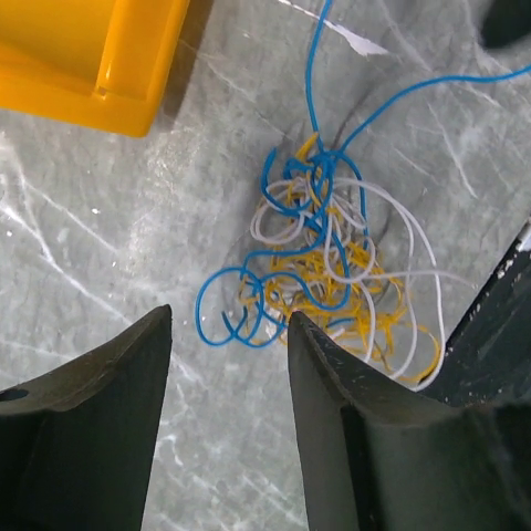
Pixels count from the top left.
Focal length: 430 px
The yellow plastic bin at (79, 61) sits 0.144 meters from the gripper's fingertips.
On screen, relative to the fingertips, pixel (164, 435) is lower.
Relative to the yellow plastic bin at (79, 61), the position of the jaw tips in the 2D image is lower.
